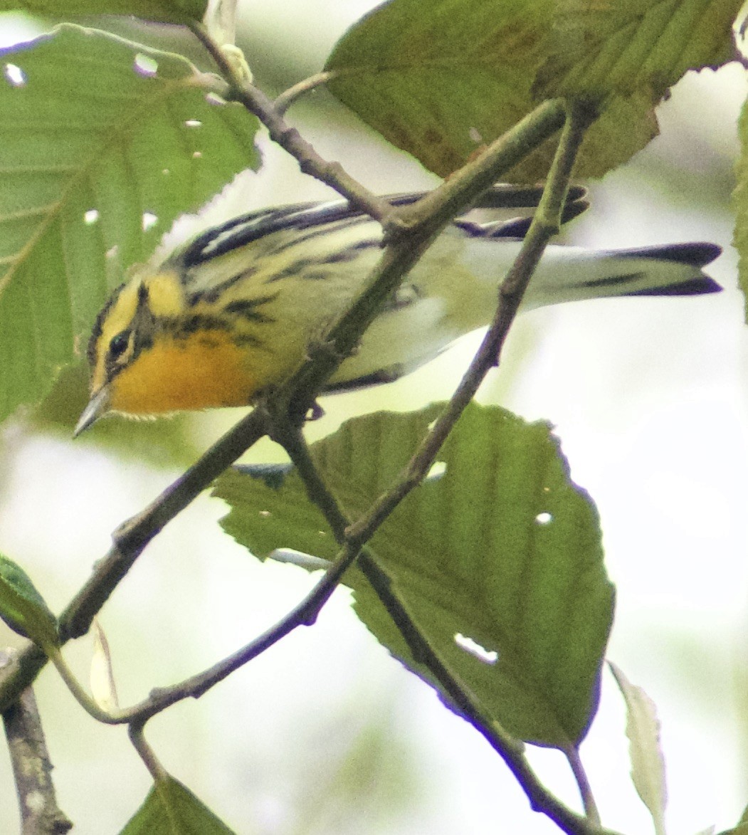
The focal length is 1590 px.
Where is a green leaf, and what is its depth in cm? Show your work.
Position in the image: (465, 559)
Opposite edges: (314, 445), (598, 662)
Size in pixels = √((598 - 314)² + (662 - 445)²) = 357 px
Real size ≈ 6.4 cm
Distance from the camera = focal length · real size / size in pixels = 1590 · 6.4 / 357 = 28.5 cm
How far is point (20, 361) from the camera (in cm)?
29.9
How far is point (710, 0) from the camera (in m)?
0.212
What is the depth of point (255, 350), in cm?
34.7
